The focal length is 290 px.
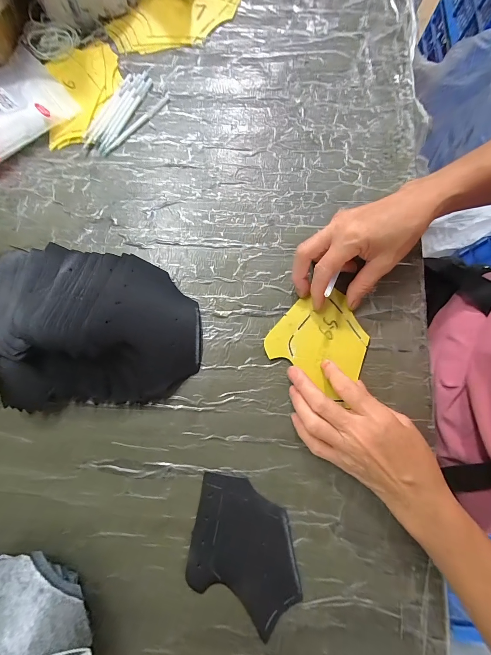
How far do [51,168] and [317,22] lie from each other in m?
0.392

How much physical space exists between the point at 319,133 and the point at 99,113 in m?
0.275

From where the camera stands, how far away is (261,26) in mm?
378

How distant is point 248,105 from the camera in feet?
1.190

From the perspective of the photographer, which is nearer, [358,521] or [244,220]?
[358,521]

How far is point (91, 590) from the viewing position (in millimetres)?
276

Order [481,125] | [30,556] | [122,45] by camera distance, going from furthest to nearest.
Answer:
[481,125] > [122,45] > [30,556]

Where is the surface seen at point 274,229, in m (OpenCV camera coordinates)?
(0.034, -0.115, 0.335)

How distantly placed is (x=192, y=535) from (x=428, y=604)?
0.737 feet

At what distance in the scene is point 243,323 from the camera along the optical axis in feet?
1.042

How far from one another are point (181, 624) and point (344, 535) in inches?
6.76

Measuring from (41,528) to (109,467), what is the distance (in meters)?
0.084

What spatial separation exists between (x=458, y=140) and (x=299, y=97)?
596 millimetres

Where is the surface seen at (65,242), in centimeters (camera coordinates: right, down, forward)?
(-21.3, -10.0, 34.1)

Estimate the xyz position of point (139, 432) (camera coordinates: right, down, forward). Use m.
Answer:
(-0.111, 0.110, 0.300)

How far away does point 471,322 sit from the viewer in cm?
32.8

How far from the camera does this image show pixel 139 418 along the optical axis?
0.990 feet

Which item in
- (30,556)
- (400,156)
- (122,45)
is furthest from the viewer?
(122,45)

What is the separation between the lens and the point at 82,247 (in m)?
0.341

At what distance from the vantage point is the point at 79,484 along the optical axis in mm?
291

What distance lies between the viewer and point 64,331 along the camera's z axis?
0.855 feet

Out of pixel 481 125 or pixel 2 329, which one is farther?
pixel 481 125

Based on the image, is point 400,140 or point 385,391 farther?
point 400,140
